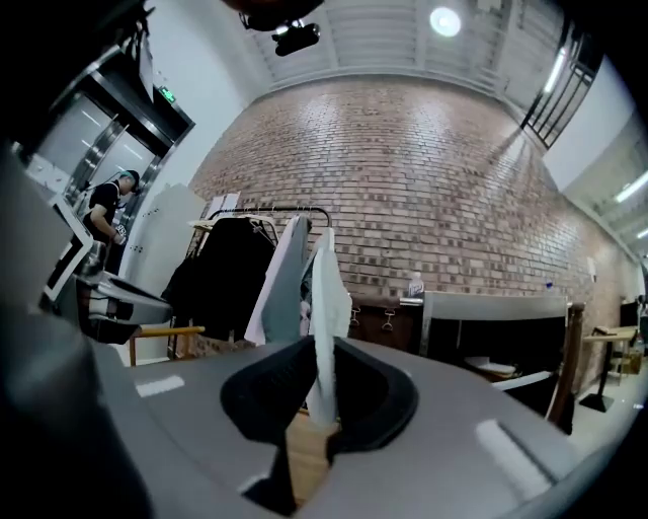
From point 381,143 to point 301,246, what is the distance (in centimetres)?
139.1

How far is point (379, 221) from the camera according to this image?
98.8cm

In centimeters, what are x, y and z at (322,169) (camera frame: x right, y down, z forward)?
(-2.7, -78.8, 123.4)

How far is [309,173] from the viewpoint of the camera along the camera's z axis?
4.100 feet

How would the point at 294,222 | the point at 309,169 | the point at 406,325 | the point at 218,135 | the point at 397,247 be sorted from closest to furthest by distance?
the point at 406,325 < the point at 294,222 < the point at 397,247 < the point at 309,169 < the point at 218,135

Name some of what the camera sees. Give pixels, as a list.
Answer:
- white shirt (326,324)

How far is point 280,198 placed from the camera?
123.0 centimetres

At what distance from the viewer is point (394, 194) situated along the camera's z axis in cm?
102.4

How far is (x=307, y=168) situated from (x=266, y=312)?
1285 mm

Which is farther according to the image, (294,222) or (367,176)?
(367,176)

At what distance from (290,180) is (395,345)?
1.404m

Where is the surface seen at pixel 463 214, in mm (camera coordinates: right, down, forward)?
(1005, -328, 870)

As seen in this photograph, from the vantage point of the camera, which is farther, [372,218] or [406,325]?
[372,218]

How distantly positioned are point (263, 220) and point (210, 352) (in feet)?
3.839

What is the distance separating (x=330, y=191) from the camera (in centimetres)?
114.3

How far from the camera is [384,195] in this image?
1.039m

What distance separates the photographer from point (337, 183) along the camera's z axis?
1.151 metres

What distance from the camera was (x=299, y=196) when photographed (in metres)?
1.195
